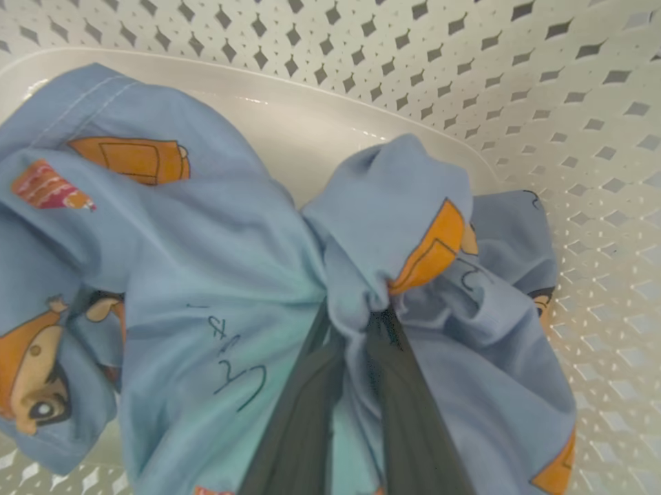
Operator: Which is at a greater distance from the camera, point (492,181) or point (655,123)?
Robot: point (492,181)
Operator: how much further is point (527,261) than point (556,70) from the cam
Measure in inches.
Robot: ~1.5 in
Operator: What's nearer the camera in this picture, point (524,238) or point (594,146)?
Robot: point (594,146)
Operator: How far does point (543,62) lie from the point of view of this shot? Measure in inches.
Robot: ~3.6 in
Operator: dist point (527,261) to point (594,146)? Measure in inches.
Robot: ~2.0 in
Operator: Compute the norm of the vector from point (492,181) to point (543,62). Measure in inches.
Robot: ~2.5 in
